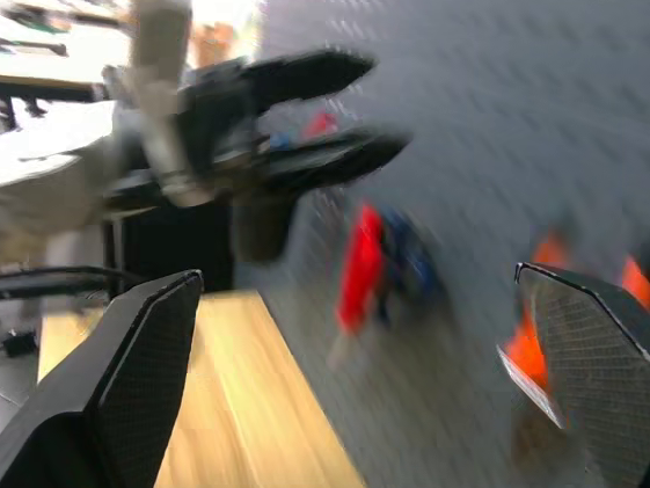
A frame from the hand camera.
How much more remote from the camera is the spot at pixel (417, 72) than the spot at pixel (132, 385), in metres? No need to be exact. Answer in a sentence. That's about 0.26 m.
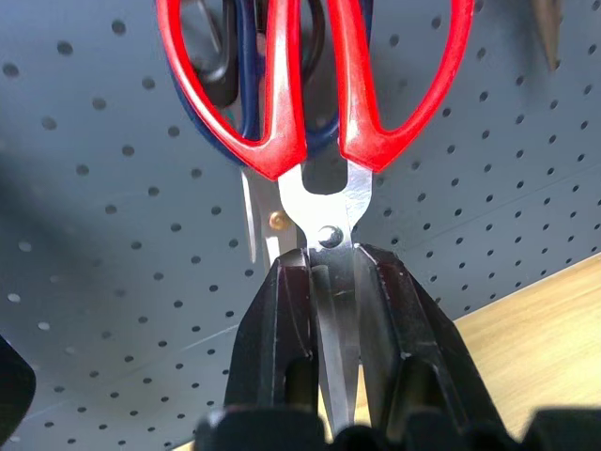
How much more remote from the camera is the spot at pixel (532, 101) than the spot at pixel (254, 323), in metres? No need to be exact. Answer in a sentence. That's about 0.15 m.
